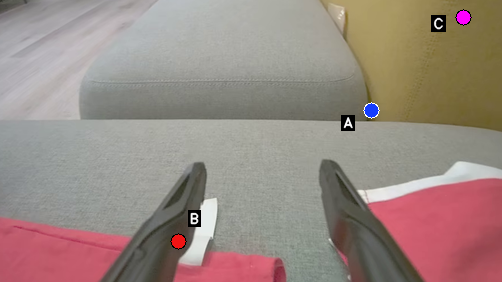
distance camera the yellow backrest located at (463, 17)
35.6cm
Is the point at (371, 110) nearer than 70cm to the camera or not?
yes
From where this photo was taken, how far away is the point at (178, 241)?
7.9cm
